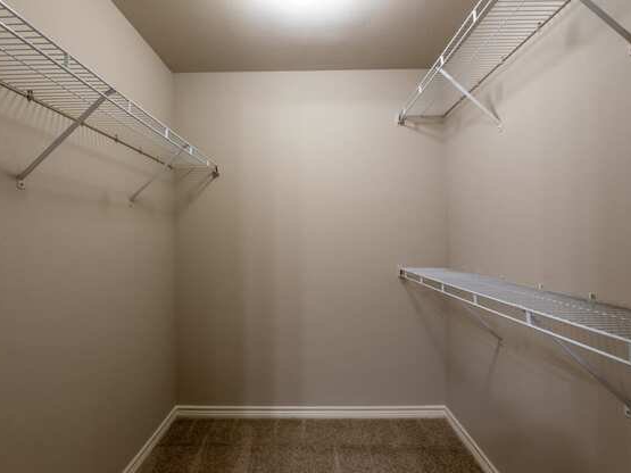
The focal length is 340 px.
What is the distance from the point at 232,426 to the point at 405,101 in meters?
2.31

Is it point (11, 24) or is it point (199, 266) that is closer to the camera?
point (11, 24)

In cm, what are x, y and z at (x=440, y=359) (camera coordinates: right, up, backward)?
(80, -80, -222)

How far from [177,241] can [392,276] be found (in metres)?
1.41

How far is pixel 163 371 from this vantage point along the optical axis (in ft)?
6.55

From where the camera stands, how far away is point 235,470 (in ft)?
5.60

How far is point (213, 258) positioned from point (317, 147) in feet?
3.25

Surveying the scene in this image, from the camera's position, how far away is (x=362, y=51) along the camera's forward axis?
6.53ft

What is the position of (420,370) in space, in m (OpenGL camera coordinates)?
(0.67, -0.86, -2.21)

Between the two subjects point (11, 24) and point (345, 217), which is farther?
point (345, 217)

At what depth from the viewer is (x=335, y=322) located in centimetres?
220

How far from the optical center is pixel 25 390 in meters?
1.04

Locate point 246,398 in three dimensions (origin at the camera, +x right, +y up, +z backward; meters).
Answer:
(-0.45, -1.05, -2.19)

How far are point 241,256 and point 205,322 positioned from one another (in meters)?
0.49

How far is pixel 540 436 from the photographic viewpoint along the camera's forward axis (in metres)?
1.30

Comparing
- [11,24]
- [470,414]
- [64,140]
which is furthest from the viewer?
[470,414]

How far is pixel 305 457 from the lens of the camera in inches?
71.0

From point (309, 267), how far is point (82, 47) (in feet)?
5.14

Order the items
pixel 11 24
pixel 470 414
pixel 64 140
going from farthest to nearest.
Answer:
pixel 470 414, pixel 64 140, pixel 11 24

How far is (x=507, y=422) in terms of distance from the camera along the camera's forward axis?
4.98ft

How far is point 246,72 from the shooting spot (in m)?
2.19

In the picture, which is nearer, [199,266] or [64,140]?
[64,140]

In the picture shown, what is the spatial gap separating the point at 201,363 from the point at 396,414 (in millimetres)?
1295
